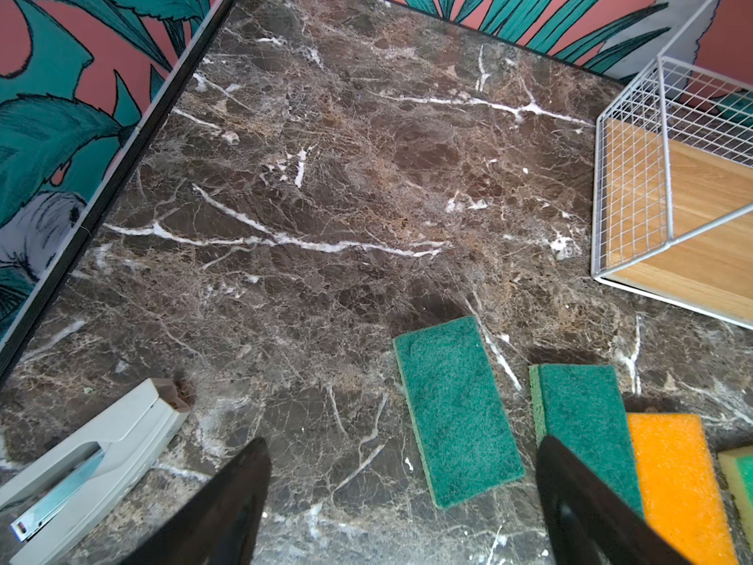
Q: After rotating the photo 90 degrees counterclockwise, is the orange sponge at (x=674, y=465) higher or lower than the green sponge at (x=461, y=426)?
A: Higher.
Q: Pushing the orange sponge at (x=674, y=465) in a straight line until it touches the green sponge at (x=461, y=426): which way does the orange sponge at (x=674, y=465) travel in the camera's view, right or left?
A: Left.
